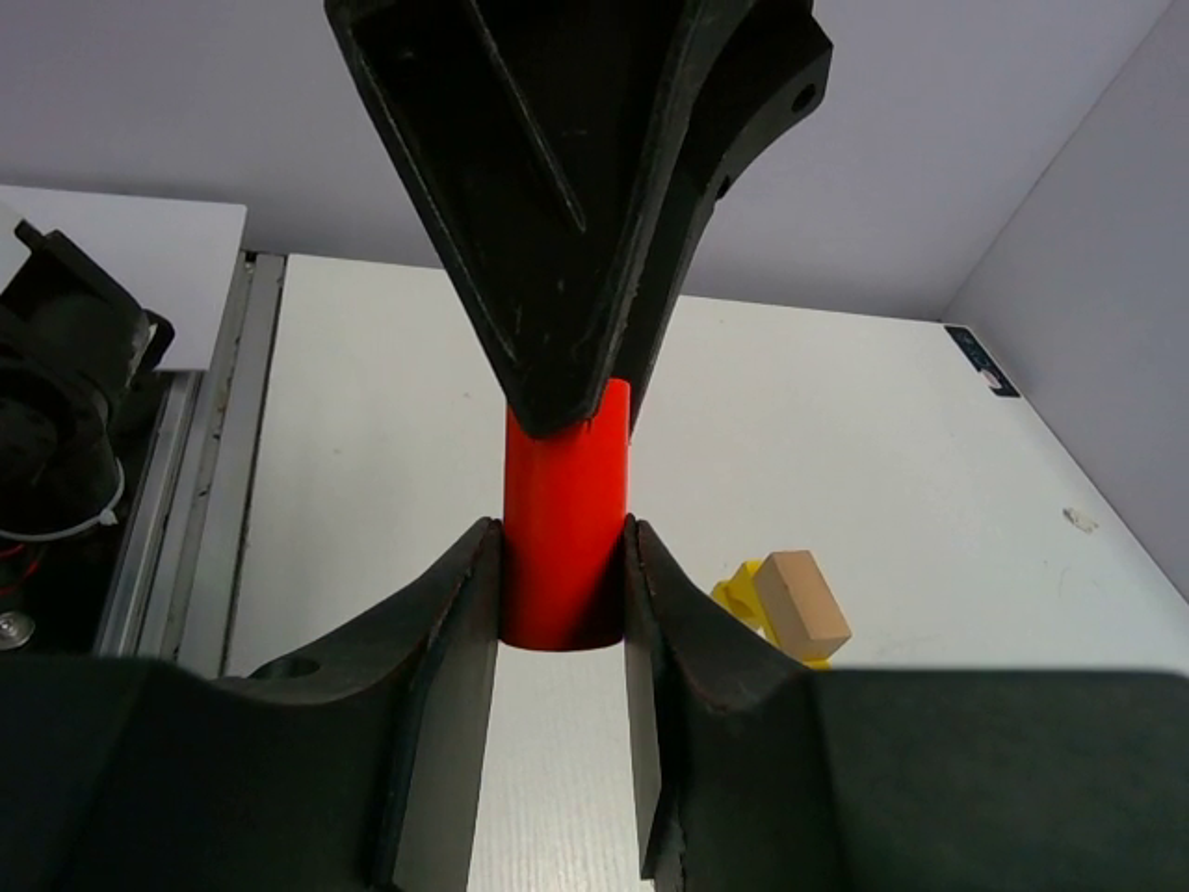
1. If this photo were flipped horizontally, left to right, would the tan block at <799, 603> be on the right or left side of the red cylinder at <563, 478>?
left
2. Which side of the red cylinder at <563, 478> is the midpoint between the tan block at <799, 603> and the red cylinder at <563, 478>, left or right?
right
